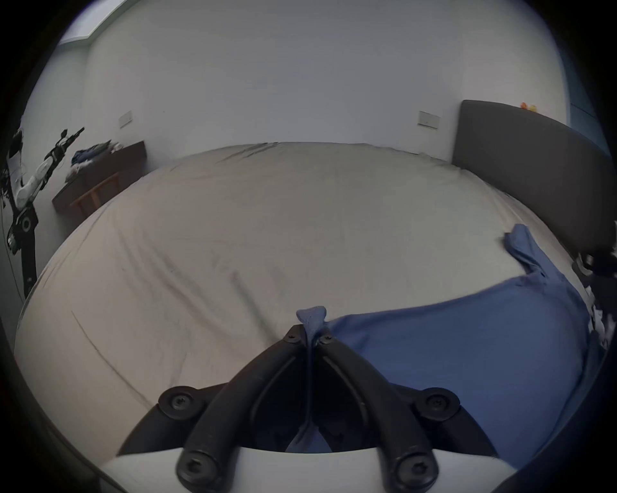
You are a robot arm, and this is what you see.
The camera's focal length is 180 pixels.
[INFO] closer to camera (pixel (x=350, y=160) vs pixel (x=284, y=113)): Pixel (x=350, y=160).
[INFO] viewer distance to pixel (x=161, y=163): 96.8cm.
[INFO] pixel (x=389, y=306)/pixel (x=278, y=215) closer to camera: Pixel (x=389, y=306).
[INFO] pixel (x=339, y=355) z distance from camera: 7.5cm.
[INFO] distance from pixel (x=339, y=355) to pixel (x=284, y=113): 115.2cm.
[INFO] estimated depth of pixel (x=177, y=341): 12.3cm.
